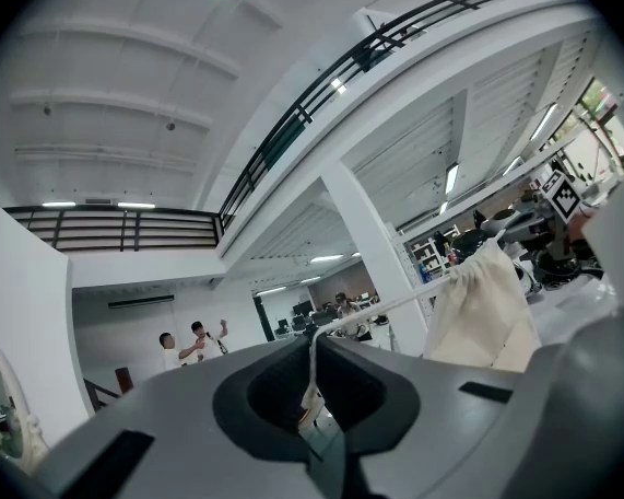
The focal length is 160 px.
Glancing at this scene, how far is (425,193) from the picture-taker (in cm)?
296.0

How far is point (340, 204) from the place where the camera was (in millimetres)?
1274

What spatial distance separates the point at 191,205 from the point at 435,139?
5931 mm

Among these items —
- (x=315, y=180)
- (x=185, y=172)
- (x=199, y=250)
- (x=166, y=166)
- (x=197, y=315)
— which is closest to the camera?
(x=315, y=180)

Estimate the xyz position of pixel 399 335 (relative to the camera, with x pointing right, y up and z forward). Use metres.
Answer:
(0.617, -0.602, 1.005)

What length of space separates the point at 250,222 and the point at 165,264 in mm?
1438

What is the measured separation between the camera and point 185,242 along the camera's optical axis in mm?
2386

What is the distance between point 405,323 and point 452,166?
231.9cm

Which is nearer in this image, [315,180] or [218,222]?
[315,180]

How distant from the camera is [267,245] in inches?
116.80

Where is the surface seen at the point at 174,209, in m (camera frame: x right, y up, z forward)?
(-2.472, 0.737, 2.434)

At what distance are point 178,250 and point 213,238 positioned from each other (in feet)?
2.496

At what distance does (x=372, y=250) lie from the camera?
1.133 metres

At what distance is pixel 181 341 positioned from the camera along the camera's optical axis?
7.992 feet

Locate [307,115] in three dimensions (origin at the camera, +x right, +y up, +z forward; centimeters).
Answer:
(-4.8, 156.1, 163.0)

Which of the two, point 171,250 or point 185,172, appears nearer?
point 171,250

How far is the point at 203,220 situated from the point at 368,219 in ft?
9.937

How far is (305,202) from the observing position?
1718mm

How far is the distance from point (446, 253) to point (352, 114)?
4.272ft

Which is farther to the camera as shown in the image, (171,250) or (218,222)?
(218,222)

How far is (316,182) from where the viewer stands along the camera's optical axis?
1.443 m

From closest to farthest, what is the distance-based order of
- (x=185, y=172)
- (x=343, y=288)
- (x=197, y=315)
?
(x=197, y=315), (x=185, y=172), (x=343, y=288)

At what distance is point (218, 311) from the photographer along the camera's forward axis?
3290mm
